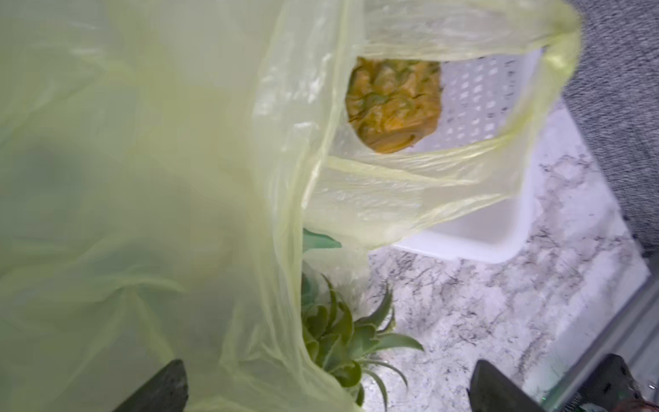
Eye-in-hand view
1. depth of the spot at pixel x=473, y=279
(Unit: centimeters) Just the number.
32
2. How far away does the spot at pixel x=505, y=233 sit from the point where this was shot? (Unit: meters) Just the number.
0.21
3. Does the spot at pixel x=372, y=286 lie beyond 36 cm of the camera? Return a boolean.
false
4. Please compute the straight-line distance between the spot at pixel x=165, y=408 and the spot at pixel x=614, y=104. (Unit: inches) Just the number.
23
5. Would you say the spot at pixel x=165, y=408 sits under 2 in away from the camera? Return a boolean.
false
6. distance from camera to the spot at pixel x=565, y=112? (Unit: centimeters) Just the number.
40
